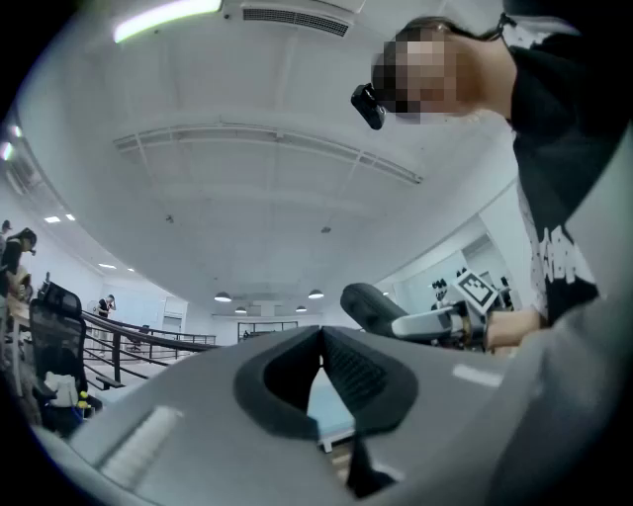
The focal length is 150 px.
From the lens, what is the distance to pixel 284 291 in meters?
6.94

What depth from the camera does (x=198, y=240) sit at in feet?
11.51

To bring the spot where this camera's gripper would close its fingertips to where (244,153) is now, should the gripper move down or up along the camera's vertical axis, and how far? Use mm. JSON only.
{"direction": "up", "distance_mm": 1676}

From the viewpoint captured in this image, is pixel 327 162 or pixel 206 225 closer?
pixel 327 162

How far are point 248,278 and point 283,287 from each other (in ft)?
5.34

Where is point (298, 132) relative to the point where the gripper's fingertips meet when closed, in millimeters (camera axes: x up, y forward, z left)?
(1717, 1622, 288)

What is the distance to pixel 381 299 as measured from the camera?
21.7cm

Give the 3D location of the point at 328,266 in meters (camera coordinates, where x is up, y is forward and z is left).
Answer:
(-0.517, 5.606, -0.395)

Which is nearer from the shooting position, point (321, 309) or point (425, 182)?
point (425, 182)

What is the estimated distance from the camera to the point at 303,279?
6.17 meters

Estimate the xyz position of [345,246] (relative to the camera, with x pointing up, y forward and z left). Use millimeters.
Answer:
(198, 4722, -873)

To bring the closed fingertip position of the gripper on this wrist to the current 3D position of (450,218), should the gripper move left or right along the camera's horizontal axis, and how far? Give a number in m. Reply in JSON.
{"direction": "right", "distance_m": 2.442}

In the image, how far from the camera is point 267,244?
4.14 m

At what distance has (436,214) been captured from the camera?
244.6 centimetres

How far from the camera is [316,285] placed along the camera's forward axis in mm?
6778

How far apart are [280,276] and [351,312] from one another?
19.066ft

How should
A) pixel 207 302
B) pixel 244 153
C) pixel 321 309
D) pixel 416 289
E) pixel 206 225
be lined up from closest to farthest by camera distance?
1. pixel 244 153
2. pixel 206 225
3. pixel 416 289
4. pixel 207 302
5. pixel 321 309

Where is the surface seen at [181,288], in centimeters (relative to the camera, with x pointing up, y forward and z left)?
(-115.5, 379.0, 445.8)

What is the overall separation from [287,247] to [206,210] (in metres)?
2.35

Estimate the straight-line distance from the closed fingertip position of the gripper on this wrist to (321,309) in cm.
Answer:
784.8

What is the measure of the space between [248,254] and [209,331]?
4.75m

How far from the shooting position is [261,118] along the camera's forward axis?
4.879 ft

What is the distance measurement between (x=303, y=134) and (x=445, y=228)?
2923mm

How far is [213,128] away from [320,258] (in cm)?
440.0

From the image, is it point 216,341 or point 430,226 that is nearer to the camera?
point 430,226

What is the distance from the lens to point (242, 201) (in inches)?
112.64

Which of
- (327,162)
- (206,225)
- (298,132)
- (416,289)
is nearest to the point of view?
(298,132)
